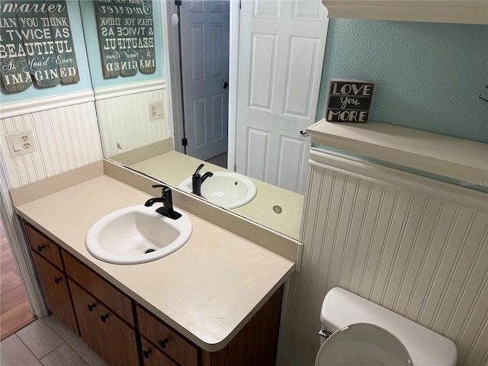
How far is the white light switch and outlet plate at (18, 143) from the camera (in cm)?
157.1
